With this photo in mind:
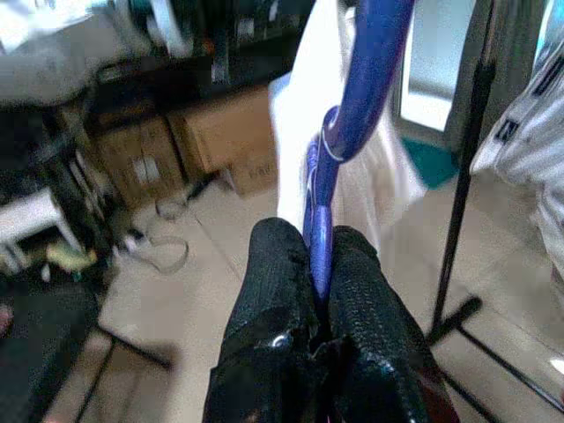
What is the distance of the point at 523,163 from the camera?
44.3 centimetres

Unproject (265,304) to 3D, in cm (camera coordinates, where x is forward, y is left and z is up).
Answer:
(6.2, 0.3, -1.7)

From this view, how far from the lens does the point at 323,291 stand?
0.228 feet

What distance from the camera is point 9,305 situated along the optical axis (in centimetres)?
87.7

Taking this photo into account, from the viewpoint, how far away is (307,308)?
6.2 centimetres

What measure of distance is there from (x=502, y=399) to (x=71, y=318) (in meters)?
1.017

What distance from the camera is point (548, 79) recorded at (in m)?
0.526

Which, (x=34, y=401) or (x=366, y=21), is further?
(x=34, y=401)

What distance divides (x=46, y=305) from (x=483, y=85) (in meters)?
1.046

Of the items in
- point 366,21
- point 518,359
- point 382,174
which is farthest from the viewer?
point 518,359

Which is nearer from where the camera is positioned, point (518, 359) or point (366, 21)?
point (366, 21)

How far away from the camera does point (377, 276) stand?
0.228 ft

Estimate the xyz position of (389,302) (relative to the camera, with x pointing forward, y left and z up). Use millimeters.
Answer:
(64, -20, -17)

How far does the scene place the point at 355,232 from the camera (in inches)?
3.43

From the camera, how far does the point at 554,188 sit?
414 mm

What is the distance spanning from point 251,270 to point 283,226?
0.015 metres
